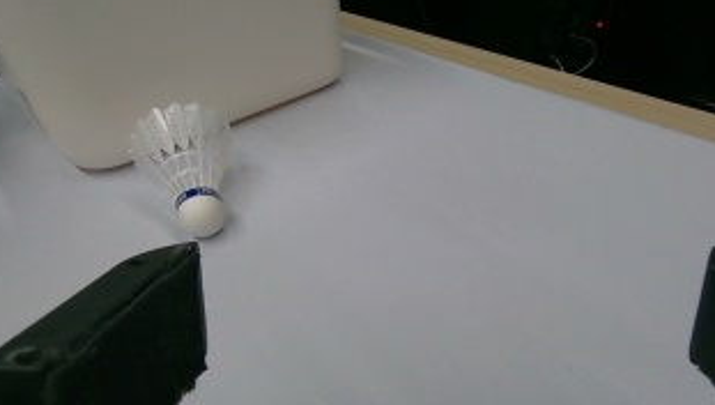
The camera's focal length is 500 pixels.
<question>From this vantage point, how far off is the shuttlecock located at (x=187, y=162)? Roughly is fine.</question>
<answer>31 centimetres</answer>
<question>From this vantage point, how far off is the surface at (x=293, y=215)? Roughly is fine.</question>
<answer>32 centimetres</answer>
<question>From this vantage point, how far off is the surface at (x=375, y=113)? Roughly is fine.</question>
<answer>42 centimetres</answer>
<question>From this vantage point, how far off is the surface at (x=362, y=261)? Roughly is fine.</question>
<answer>28 centimetres</answer>
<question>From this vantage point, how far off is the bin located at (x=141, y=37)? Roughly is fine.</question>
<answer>34 centimetres</answer>
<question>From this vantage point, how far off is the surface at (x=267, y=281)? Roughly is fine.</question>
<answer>27 centimetres</answer>
